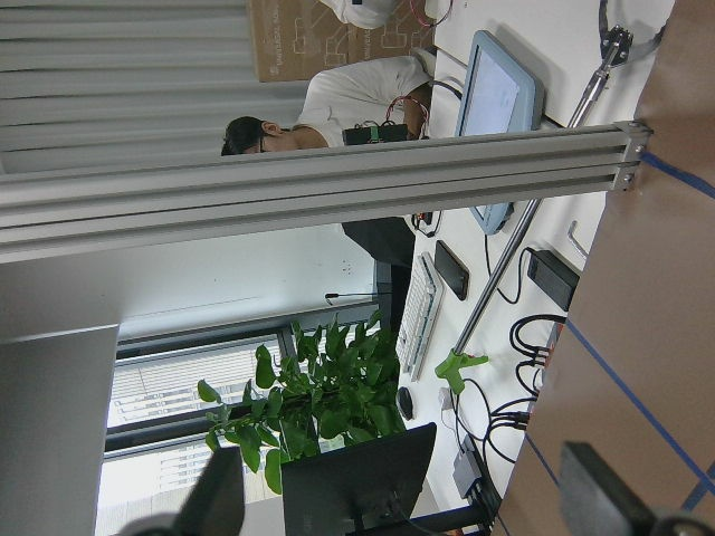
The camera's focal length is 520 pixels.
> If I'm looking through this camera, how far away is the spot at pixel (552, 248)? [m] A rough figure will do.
It's 0.80 m away.
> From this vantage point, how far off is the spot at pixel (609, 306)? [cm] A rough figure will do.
Depth: 59 cm.
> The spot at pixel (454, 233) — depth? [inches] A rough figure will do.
The depth is 45 in.
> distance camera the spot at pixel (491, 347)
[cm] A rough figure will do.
Looks like 105 cm.
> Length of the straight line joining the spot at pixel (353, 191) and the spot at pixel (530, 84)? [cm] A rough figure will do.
Approximately 44 cm.
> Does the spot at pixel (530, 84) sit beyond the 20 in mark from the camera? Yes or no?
yes
